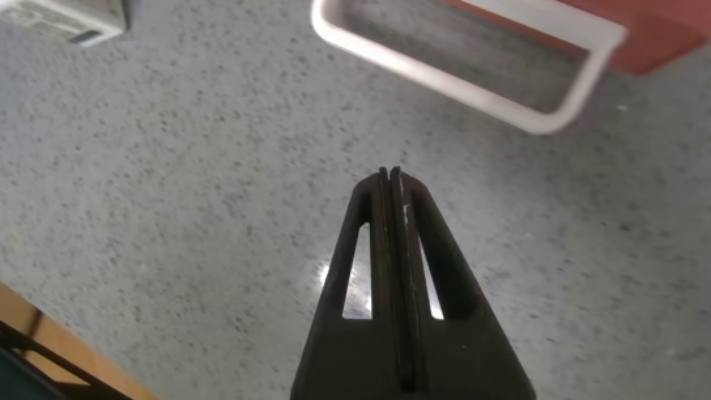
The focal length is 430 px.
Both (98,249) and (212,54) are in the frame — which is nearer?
(212,54)

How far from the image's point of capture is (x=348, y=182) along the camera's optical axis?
0.28 meters

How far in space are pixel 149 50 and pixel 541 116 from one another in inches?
10.61

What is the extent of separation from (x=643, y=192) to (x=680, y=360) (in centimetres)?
9.7

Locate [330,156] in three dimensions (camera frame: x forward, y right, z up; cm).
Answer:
(28.0, -1.7, 2.9)

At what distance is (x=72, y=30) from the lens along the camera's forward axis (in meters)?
0.29

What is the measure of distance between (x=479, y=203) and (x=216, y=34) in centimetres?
21.0

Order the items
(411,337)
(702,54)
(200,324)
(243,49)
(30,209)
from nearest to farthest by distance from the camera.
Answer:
(411,337)
(702,54)
(243,49)
(200,324)
(30,209)

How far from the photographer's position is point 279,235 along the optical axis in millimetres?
292

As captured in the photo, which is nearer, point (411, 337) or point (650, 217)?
point (411, 337)

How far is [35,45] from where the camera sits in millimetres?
332

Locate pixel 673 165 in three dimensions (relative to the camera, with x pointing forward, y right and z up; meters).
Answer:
(0.233, 0.176, 0.019)

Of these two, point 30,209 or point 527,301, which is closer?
point 527,301

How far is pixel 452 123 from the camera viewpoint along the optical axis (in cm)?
26.0

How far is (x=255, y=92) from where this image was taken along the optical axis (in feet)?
0.95

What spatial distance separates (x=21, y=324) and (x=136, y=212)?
0.22 m

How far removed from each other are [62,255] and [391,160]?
27.7 cm

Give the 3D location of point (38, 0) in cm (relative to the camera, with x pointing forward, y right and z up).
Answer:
(24.7, -18.5, 11.7)

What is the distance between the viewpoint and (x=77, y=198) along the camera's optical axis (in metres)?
0.33

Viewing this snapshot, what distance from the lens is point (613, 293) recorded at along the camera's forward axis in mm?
244

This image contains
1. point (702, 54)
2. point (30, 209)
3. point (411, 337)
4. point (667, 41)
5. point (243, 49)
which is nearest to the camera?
point (411, 337)

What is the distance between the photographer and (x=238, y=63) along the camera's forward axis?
29.1 centimetres

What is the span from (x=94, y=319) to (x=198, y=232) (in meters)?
0.12
